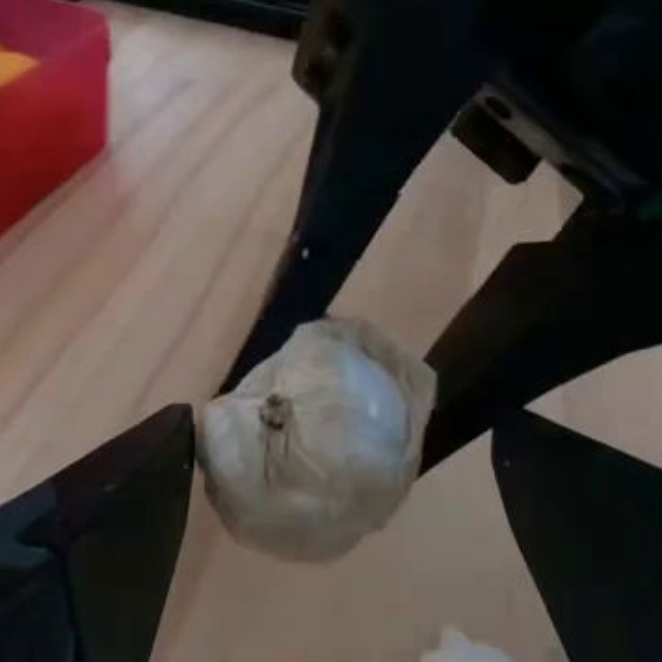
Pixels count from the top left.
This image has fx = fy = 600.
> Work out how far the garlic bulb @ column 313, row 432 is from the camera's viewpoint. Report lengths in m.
0.096 meters from the camera.
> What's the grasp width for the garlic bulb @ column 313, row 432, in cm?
Somewhere near 4.4 centimeters.
